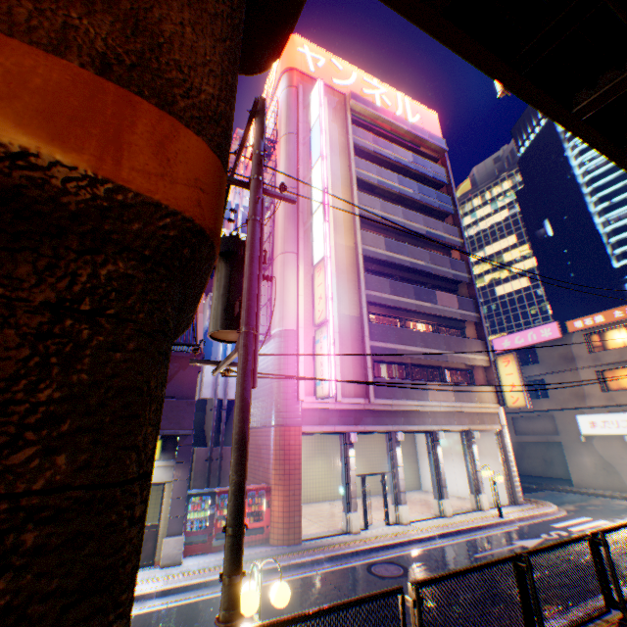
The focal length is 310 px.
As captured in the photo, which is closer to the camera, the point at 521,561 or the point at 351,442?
the point at 521,561

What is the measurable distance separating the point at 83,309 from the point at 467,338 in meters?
23.5

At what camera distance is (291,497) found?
43.0 feet

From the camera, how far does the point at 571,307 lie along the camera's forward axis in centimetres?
5062

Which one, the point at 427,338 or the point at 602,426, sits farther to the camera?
the point at 602,426

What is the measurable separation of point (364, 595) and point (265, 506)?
35.3ft

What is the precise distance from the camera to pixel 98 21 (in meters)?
0.98

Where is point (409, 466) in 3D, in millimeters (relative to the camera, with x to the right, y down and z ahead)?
(7657, 12165, 24875)

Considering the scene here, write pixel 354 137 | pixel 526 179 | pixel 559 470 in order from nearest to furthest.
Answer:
pixel 354 137 → pixel 559 470 → pixel 526 179

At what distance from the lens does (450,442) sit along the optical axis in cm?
2323

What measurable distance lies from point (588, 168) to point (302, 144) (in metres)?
56.9

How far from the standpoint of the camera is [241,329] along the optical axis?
422cm

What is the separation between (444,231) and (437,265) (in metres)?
3.64

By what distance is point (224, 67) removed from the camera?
4.42ft

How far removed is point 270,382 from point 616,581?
41.0ft

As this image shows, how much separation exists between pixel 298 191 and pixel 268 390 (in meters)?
11.6

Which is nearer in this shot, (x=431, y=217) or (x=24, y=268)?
(x=24, y=268)

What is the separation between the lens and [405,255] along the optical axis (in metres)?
21.3

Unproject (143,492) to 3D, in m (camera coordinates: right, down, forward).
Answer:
(-0.45, 0.47, 0.82)

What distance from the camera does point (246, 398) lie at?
3.90 m

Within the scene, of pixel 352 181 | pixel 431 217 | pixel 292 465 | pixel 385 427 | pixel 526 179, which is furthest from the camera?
pixel 526 179

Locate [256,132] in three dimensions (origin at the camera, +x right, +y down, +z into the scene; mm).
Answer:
(-1009, -3182, 5520)

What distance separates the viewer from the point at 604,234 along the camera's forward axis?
158 feet
